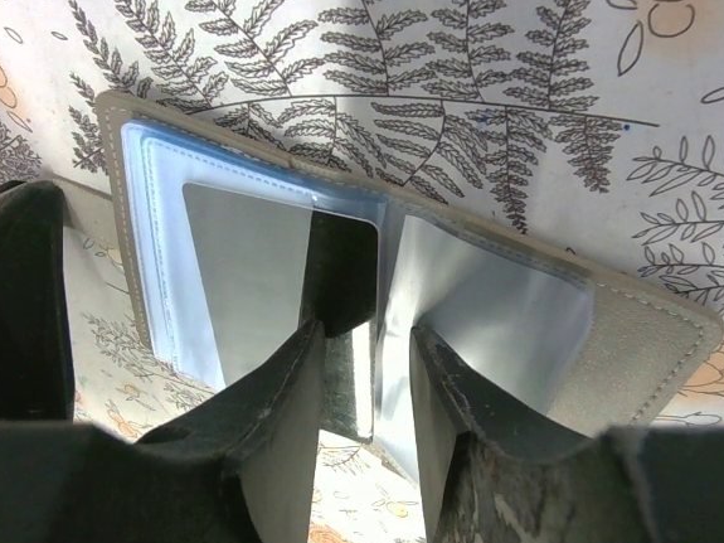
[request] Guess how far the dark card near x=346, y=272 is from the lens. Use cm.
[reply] 14.3 centimeters.
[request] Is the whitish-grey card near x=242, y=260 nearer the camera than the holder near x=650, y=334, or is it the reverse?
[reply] The holder.
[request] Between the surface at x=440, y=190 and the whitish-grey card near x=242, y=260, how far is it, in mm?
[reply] 62 millimeters.
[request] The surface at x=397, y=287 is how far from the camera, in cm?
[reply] 14.3 centimeters.
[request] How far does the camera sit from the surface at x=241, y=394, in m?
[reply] 0.092 meters.
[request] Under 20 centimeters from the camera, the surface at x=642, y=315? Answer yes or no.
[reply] Yes.
